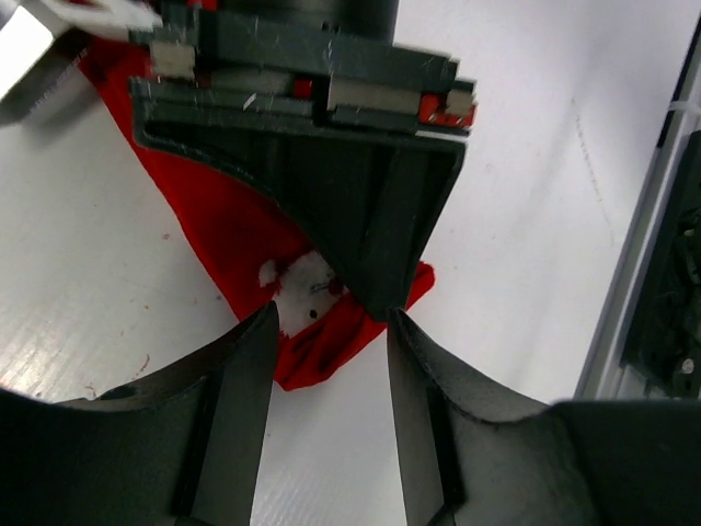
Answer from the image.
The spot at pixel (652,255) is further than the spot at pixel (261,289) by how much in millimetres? 117mm.
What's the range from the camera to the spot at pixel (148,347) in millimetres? 161mm.
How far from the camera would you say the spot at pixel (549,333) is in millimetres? 250mm.
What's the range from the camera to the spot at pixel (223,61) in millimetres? 108mm.
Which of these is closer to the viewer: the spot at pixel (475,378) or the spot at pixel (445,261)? The spot at pixel (475,378).
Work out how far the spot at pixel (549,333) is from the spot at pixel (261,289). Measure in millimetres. 172mm.
